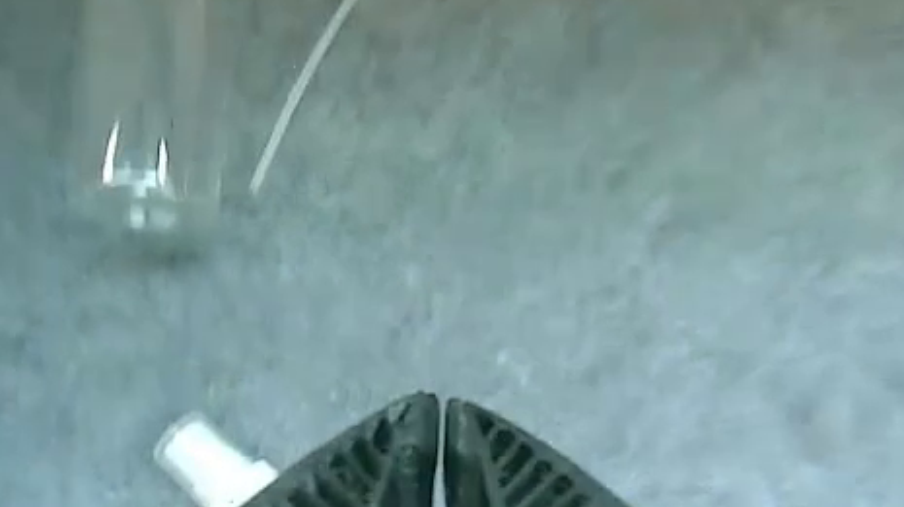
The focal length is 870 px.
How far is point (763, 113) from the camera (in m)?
0.292
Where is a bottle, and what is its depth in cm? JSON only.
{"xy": [146, 133], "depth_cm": 28.2}
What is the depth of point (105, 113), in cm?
28.3
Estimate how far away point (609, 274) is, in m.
0.278
